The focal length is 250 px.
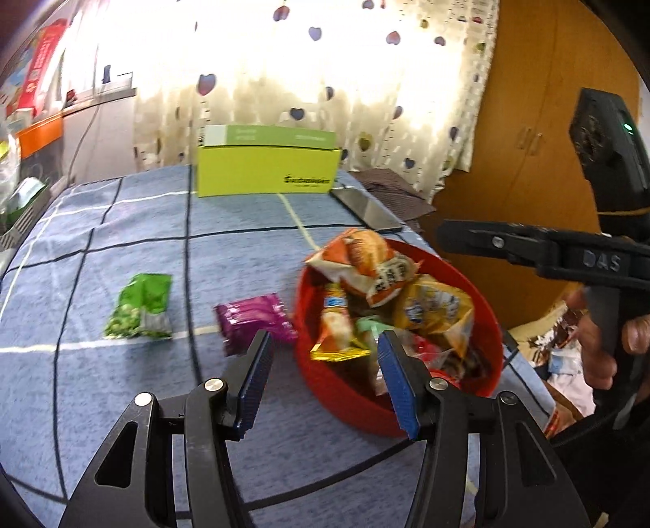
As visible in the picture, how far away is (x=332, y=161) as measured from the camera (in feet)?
1.48

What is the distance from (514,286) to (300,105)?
0.98m

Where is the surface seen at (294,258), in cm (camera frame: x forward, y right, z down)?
(31.2, -3.6, -1.8)

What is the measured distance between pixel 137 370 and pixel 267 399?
0.12m

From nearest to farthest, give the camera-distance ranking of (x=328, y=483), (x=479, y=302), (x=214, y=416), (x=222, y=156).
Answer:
(x=214, y=416) → (x=328, y=483) → (x=479, y=302) → (x=222, y=156)

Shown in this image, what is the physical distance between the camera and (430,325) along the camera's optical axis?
0.660ft

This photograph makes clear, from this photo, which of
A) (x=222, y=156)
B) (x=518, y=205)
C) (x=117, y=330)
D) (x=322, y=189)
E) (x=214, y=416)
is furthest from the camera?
(x=518, y=205)

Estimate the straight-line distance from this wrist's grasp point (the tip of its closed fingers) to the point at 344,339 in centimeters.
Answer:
3.5

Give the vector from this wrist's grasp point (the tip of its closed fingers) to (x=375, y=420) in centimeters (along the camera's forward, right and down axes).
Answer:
(1.6, 3.6, 6.6)

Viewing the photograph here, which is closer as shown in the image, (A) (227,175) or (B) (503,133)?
(A) (227,175)

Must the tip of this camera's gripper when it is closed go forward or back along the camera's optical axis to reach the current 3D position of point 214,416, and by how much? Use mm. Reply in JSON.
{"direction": "back", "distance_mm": 71}

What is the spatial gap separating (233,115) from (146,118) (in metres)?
0.25

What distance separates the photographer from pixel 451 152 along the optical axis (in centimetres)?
84.2

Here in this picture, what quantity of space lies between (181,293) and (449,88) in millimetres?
1025

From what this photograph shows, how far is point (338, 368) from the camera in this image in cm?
16.3

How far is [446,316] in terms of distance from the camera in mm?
198

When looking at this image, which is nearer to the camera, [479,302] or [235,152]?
[479,302]

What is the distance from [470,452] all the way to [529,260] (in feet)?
0.63

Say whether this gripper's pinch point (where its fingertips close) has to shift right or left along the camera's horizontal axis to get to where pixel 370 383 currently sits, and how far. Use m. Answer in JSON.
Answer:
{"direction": "right", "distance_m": 0.033}

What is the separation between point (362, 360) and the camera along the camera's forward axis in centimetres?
16.6

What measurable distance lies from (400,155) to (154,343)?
989 millimetres

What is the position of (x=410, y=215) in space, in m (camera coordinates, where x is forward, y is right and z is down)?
(0.711, 0.264, -0.172)

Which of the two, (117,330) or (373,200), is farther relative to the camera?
(373,200)

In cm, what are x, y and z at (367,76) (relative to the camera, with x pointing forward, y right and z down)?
(60.7, 14.1, -62.5)

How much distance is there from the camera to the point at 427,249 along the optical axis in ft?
1.32

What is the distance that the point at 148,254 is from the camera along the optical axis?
0.848 feet

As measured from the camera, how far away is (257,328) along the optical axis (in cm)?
19.5
